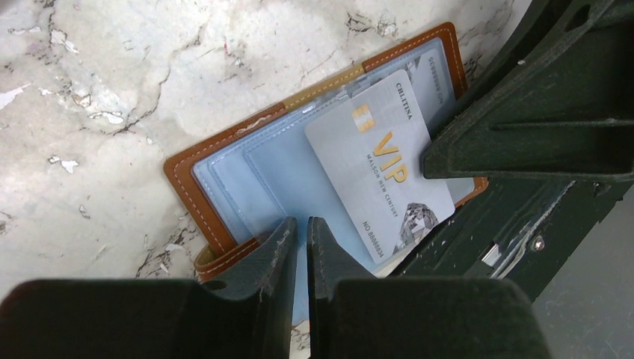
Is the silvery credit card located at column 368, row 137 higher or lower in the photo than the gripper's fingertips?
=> Higher
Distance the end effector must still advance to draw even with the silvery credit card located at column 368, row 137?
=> 3.6 cm
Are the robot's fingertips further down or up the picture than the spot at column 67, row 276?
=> Up
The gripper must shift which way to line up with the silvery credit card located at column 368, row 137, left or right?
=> Right
